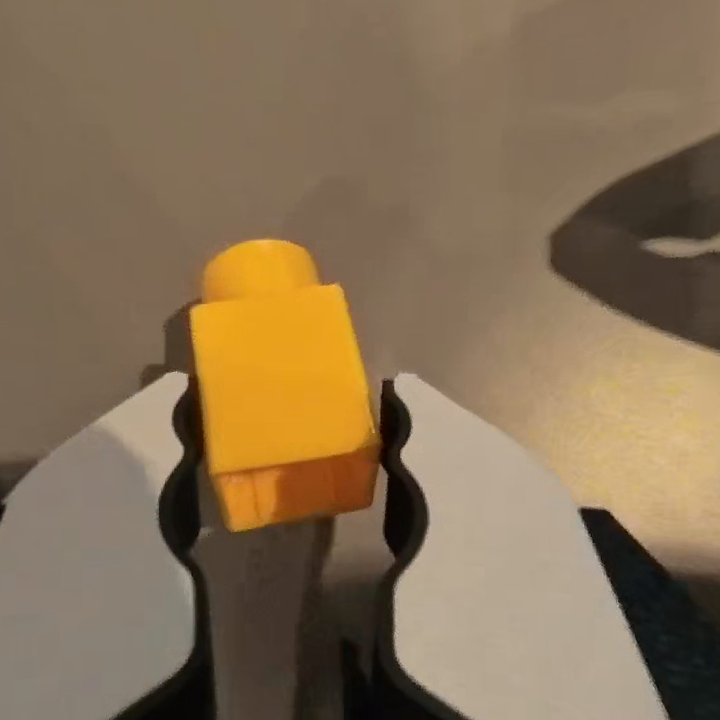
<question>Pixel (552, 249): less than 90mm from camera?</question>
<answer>nope</answer>
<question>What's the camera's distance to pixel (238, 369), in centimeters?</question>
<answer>In camera coordinates, pixel (238, 369) has a depth of 12.9cm.</answer>
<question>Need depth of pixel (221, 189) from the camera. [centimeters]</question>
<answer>The z-distance from the camera to pixel (221, 189) is 20.0cm.</answer>
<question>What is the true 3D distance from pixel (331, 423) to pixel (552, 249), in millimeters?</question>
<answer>distance from pixel (331, 423) to pixel (552, 249) is roughly 105mm</answer>
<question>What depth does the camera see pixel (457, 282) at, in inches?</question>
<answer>Pixel (457, 282) lies at roughly 7.8in from the camera.</answer>
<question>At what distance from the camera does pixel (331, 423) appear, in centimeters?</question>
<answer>The camera is separated from pixel (331, 423) by 12.4cm.</answer>
